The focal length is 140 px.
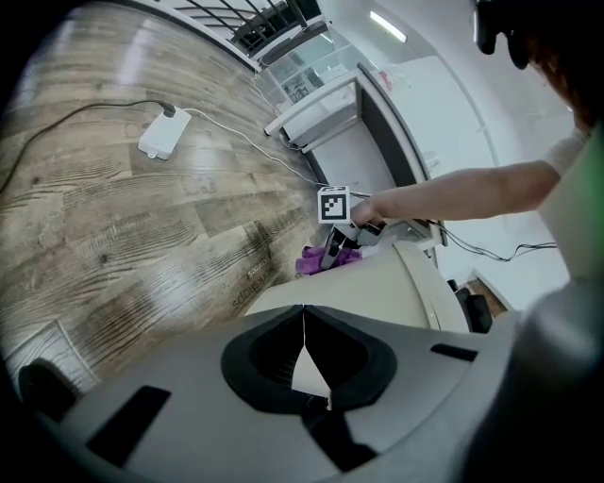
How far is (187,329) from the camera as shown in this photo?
0.20 metres

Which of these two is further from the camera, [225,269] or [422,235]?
[422,235]

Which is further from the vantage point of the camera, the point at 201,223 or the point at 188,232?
the point at 201,223

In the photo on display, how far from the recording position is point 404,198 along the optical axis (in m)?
0.25

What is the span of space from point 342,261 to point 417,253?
0.18 m

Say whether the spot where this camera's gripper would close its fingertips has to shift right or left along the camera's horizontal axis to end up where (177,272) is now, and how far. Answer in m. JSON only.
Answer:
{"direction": "left", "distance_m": 0.256}

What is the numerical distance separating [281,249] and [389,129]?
91.0cm

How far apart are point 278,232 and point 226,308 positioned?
0.35 meters

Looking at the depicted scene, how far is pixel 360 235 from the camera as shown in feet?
0.97

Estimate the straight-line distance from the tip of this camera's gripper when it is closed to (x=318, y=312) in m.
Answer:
0.02

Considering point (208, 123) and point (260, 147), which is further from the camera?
point (260, 147)

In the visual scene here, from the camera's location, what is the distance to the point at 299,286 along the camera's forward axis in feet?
1.06

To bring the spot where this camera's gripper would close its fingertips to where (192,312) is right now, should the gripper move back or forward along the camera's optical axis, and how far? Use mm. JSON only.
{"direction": "forward", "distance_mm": 113}

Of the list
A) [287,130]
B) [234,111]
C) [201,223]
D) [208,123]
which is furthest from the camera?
[287,130]

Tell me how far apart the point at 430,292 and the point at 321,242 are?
815 mm

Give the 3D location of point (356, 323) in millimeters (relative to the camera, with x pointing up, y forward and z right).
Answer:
(-50, 72, 31)

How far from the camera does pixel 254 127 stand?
0.73 meters

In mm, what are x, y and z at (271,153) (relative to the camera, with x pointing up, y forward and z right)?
(506, 796, -185)

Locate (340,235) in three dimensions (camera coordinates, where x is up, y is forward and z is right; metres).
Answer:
(0.001, 0.304, 0.084)

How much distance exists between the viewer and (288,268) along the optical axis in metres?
0.54

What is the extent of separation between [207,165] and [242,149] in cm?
24.6

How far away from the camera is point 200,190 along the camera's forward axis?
0.33 meters

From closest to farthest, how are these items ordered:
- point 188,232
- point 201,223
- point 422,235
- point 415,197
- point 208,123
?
point 415,197
point 188,232
point 201,223
point 208,123
point 422,235

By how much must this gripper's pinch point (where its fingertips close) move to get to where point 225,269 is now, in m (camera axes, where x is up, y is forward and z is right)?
(-0.030, 0.216, -0.198)

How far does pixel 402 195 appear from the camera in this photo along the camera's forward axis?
0.818 feet

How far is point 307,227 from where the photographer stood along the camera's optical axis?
83.4 cm

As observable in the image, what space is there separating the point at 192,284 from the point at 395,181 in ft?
5.23
